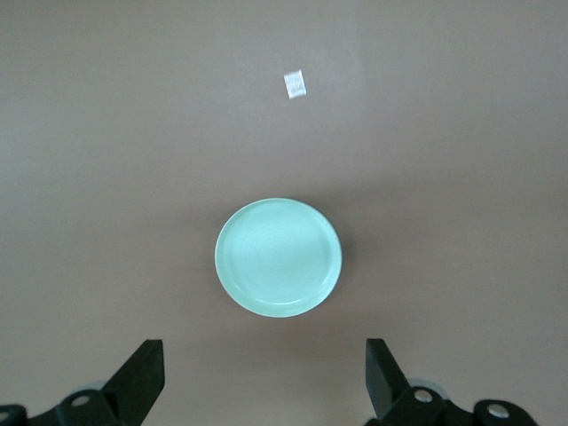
please estimate depth for the point at (110,253)
Answer: Its depth is about 52.8 centimeters.
Please compute the straight-line distance between the green plate seen at (279,256) and the point at (61,249).
Answer: Roughly 33.7 centimeters.
For this photo, is the point at (61,249) or the point at (414,35) closer to the camera?
Answer: The point at (414,35) is closer to the camera.
Range to the green plate seen at (279,256)?
Answer: It's about 51.9 centimeters away.
ok so the point at (330,359) and the point at (170,106), which one is further away from the camera in this shot
Answer: The point at (330,359) is more distant.
Say the depth of the point at (476,179).
Answer: Maybe 48.6 centimeters.
So how far away from us is the point at (156,229) in this picture?
Answer: It's roughly 51.7 centimeters from the lens.
